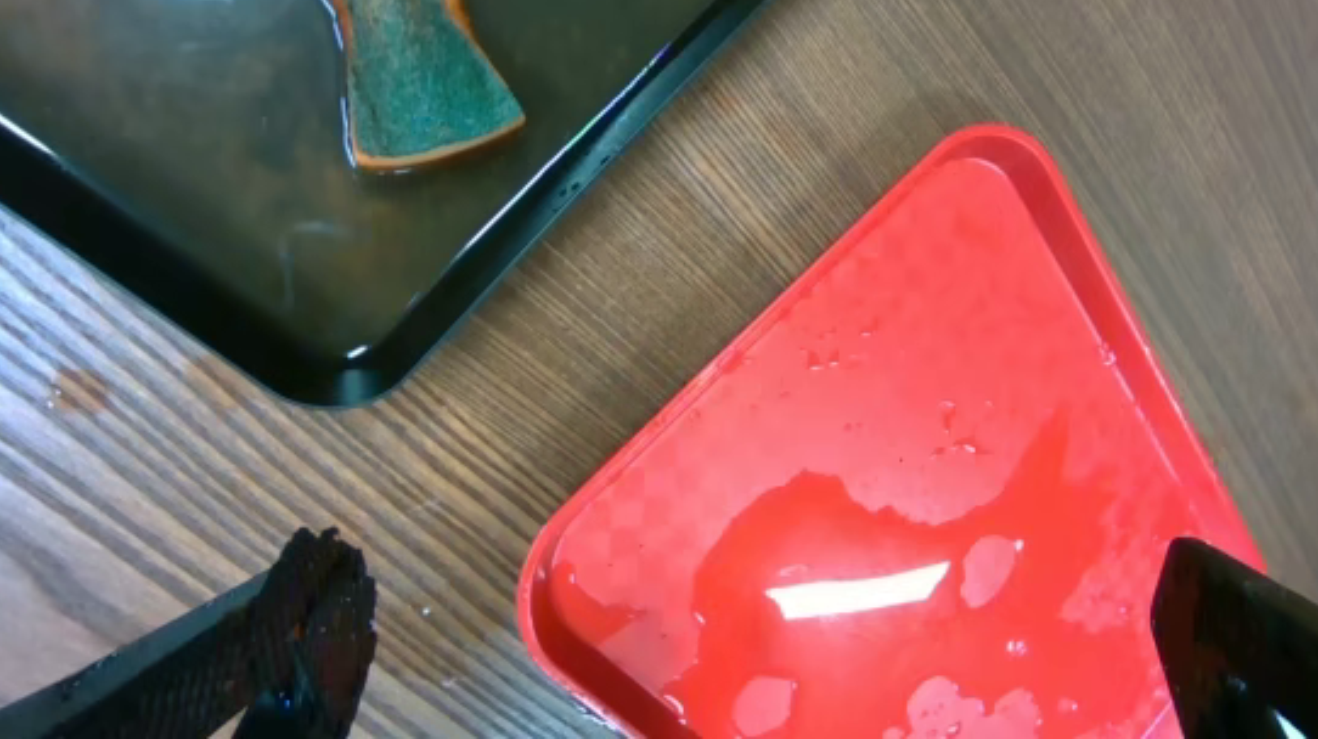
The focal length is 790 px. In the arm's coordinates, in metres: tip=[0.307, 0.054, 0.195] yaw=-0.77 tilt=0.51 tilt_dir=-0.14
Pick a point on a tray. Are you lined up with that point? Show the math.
Tray: at (164, 134)
Where the gripper would land: (518, 310)
Error right in the picture ≈ -0.099 m
Error up in the picture ≈ 0.059 m
Picture right, in the arm's axes = (cos(yaw), sin(yaw)) = (cos(-0.77), sin(-0.77)) = (0.718, -0.696)
Picture up, in the arm's axes = (-sin(yaw), cos(yaw)) = (0.696, 0.718)
Move = error right × picture right + error up × picture up = -0.099 × (0.718, -0.696) + 0.059 × (0.696, 0.718) = (-0.030, 0.111) m
Goal = tip + move = (0.307, 0.054) + (-0.030, 0.111) = (0.277, 0.165) m
Length of the move = √((-0.030)² + 0.111²) = 0.115 m
Lined up (within 0.02 m)? 0.115 ≥ 0.02, so no
